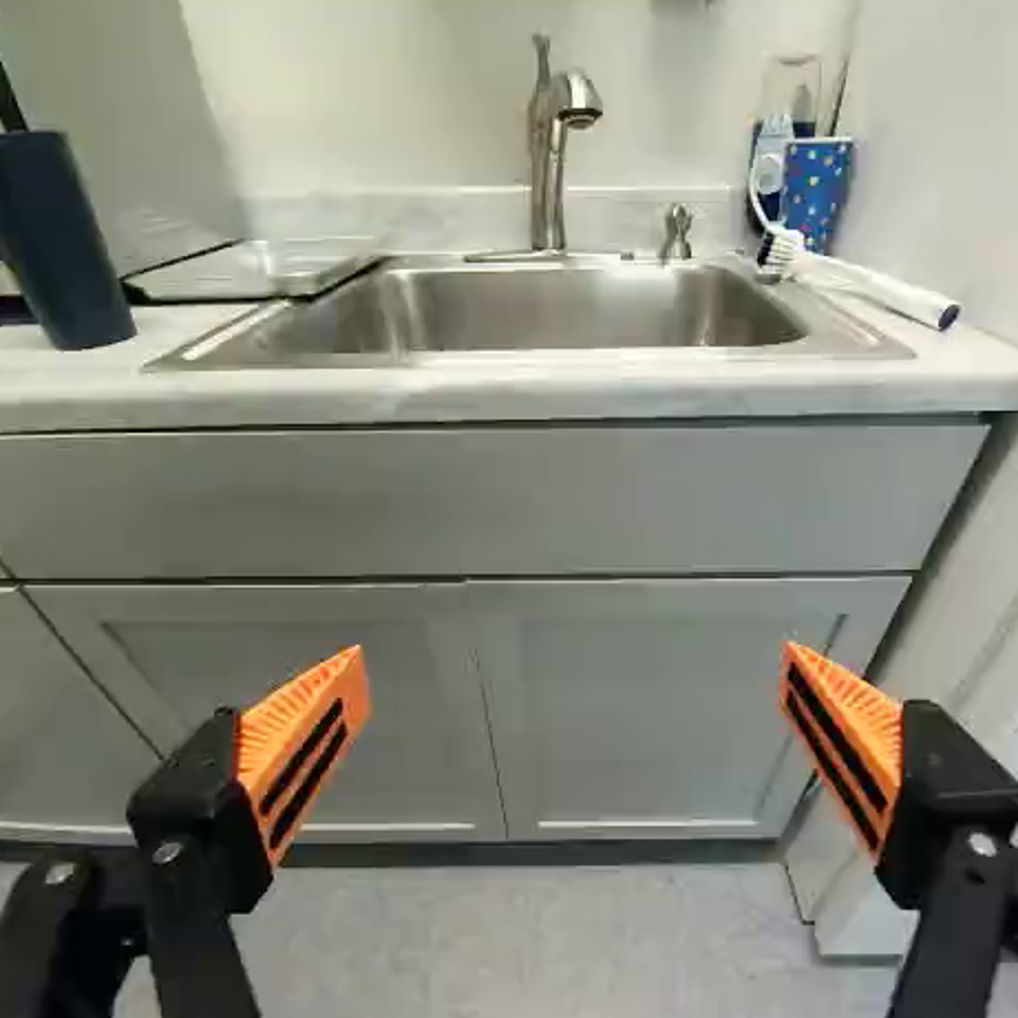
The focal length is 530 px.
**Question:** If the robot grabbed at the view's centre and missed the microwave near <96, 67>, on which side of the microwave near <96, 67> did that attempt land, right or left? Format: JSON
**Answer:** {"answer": "right"}

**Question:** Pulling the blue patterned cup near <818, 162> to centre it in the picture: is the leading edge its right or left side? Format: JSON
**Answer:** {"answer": "left"}

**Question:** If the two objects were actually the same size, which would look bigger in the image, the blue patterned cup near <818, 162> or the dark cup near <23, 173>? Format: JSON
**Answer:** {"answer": "the dark cup"}

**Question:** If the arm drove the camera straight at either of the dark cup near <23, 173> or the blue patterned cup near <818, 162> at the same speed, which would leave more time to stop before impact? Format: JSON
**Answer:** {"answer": "the blue patterned cup"}

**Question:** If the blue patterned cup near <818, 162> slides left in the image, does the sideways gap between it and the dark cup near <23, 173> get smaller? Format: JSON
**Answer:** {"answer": "yes"}

